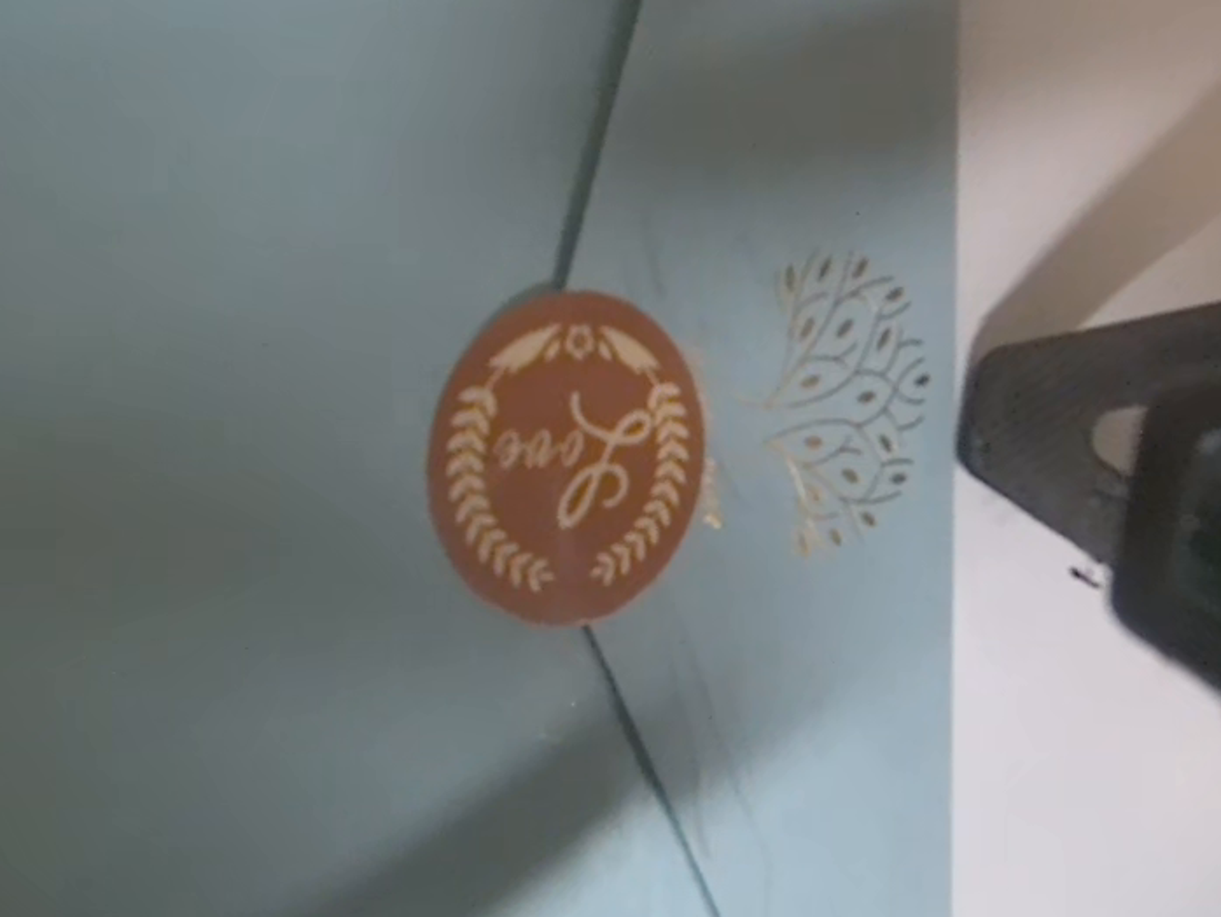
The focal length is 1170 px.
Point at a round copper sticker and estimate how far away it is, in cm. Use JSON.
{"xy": [564, 445], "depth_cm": 11.4}
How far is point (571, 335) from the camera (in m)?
0.112
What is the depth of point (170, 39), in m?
0.088
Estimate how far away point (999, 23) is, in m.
0.136
